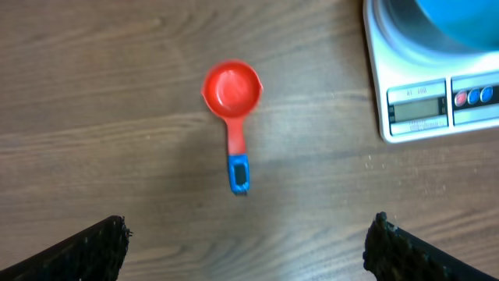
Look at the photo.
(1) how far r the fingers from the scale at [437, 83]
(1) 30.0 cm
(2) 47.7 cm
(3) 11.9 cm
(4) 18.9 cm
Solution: (1) 30.0 cm
